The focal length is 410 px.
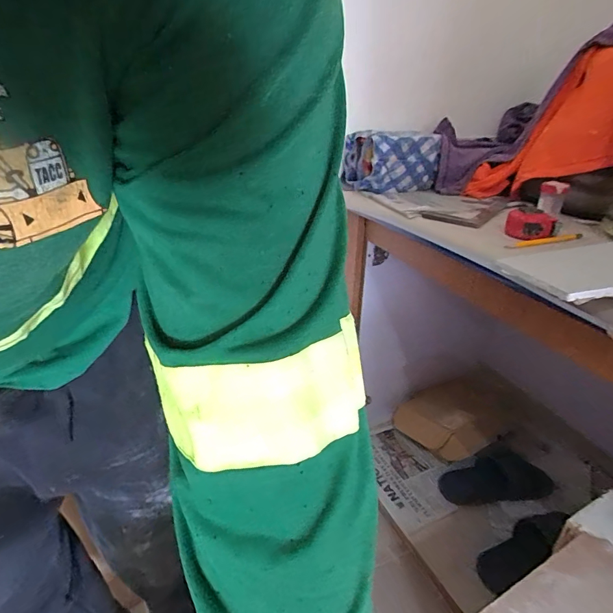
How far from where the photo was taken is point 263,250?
0.163 metres

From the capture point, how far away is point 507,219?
0.664 m

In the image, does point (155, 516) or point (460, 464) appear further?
point (460, 464)

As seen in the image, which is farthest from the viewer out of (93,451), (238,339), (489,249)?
(489,249)

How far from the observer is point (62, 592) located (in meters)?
0.619

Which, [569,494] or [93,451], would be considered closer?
[93,451]

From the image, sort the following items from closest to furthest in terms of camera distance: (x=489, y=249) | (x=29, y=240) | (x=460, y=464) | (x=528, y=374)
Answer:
(x=29, y=240)
(x=489, y=249)
(x=528, y=374)
(x=460, y=464)

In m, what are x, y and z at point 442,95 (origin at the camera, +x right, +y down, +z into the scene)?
(0.330, -0.513, 0.993)

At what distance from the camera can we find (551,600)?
398 millimetres

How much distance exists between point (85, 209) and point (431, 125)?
1020 mm

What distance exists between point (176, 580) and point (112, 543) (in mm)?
112

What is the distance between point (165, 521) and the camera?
526 millimetres

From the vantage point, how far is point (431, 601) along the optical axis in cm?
88.9

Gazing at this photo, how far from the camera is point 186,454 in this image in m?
0.184

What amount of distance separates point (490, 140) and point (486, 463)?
856 millimetres

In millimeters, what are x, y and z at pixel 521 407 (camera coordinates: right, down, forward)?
(649, 305, 1236)

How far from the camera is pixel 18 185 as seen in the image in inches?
6.49

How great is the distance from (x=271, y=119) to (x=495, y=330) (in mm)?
760

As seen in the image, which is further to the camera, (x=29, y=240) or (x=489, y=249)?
(x=489, y=249)

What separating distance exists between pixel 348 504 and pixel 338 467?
0.70 inches

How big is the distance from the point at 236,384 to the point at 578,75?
3.158 feet

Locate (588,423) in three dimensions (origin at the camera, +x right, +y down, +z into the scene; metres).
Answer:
(0.575, 0.239, 0.833)

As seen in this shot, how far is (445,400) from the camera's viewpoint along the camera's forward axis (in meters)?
1.145
